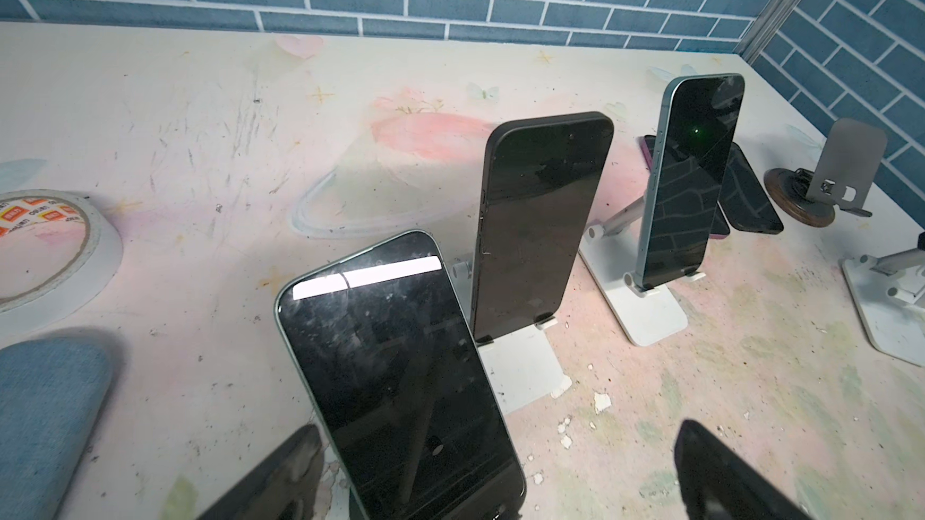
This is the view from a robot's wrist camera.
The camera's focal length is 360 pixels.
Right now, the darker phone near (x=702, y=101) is two hundred thirty-six millimetres from the gripper tips.
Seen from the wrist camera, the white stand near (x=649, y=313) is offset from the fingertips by one hundred forty-three millimetres right.
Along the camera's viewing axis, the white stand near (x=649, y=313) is three hundred twenty-five millimetres out.
